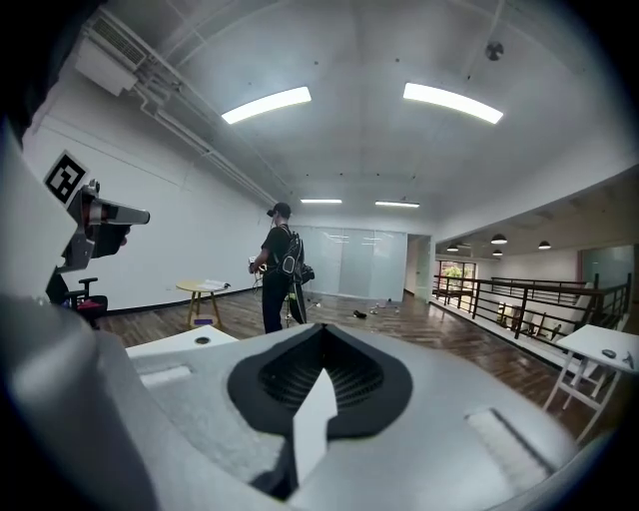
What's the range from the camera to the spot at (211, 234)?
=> Approximately 2.6 m.
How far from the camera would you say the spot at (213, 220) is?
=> Approximately 2.6 m.
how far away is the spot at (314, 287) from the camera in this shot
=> Approximately 4.9 m.
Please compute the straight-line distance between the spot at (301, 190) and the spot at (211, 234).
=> Approximately 3.2 m.
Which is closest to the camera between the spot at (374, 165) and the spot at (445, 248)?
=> The spot at (374, 165).
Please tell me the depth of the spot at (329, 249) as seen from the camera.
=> Approximately 4.9 m.
